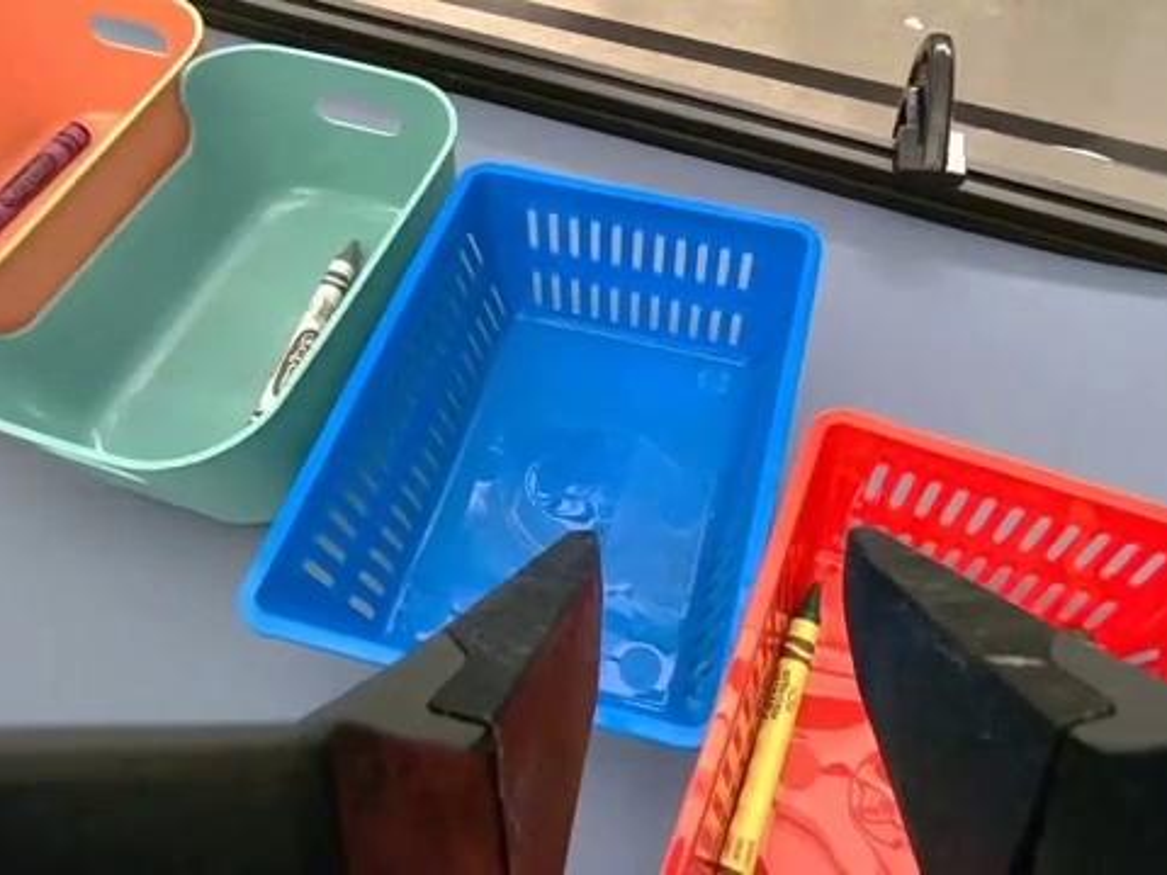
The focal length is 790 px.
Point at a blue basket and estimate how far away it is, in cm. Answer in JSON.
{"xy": [570, 392], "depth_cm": 26.9}
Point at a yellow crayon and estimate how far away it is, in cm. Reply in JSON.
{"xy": [752, 805], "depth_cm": 19.8}
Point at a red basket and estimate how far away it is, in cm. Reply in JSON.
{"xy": [1131, 572], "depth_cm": 20.2}
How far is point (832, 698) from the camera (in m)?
0.219
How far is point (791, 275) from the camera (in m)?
0.238
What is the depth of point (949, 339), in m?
0.286
